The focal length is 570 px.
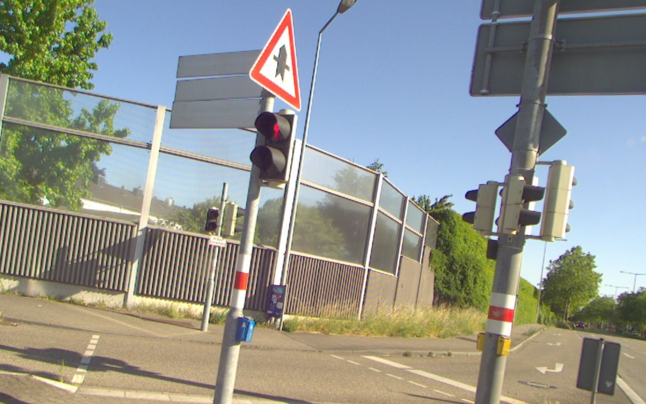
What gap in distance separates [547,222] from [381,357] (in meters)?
8.26

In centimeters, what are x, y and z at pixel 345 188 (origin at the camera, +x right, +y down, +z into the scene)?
(70, -39, 1869)

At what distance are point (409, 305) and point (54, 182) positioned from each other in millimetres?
15355

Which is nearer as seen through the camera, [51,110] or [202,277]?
[202,277]

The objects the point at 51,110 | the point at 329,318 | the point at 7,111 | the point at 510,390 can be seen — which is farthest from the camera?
the point at 51,110

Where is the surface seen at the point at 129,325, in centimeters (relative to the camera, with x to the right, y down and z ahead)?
(-442, 269, 1259)

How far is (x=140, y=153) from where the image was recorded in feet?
49.9

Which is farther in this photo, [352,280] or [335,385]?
[352,280]

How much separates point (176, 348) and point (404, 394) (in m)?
4.39

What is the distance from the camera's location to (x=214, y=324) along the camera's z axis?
14739 mm

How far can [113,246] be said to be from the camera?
14.6 m

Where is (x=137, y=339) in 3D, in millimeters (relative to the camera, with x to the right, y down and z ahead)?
(-3768, 2687, 11210)

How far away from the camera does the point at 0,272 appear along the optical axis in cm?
1395

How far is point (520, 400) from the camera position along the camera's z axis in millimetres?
10223

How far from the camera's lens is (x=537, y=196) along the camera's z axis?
21.7ft

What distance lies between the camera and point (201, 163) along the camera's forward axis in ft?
51.7

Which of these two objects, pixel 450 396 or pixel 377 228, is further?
pixel 377 228

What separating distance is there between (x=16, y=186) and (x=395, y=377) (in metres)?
12.2

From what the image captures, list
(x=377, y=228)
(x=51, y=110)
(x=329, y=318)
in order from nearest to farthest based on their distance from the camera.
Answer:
(x=329, y=318) < (x=51, y=110) < (x=377, y=228)

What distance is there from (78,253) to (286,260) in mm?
5570

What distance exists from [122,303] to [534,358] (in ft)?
46.2

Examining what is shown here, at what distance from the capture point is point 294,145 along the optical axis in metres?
4.84

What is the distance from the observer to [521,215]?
6618 mm
